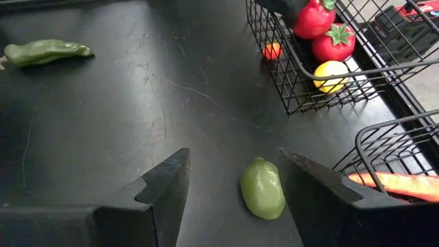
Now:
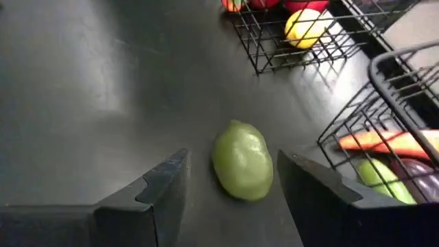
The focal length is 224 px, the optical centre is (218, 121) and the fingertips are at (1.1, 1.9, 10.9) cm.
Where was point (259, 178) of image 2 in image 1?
[274, 204]
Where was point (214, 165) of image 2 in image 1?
[242, 191]
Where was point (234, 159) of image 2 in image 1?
[257, 189]
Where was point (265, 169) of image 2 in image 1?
[279, 198]
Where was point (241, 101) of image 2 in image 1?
[270, 138]
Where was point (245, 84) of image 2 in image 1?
[277, 124]
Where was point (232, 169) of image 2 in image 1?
[255, 196]
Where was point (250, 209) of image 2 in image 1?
[268, 226]
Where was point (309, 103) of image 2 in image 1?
[329, 141]
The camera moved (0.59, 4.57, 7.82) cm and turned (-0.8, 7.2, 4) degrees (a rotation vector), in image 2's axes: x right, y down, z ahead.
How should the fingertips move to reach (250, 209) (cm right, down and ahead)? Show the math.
Same point in image 1: (268, 226)
Lens distortion: small
With the camera's turn undone = (268, 226) rotated by (0.8, -7.2, -4) degrees = (246, 217)
Parallax in y = 217 - 209 = 8 px, too small to triangulate
Depth by eye ~ 21.9 cm
Right of the camera = (x - centre x) * depth / focal length = (250 - 218) * 21.9 / 224 = 3.1 cm
Down from the camera = (y - centre y) * depth / focal length = (209 - 121) * 21.9 / 224 = 8.6 cm
Offset = (right, down, depth) - fingertips = (3.1, 8.6, 21.9) - (1.1, 1.9, 10.9) = (2.0, 6.7, 11.0) cm
Would closing now pinch that exact spot? no
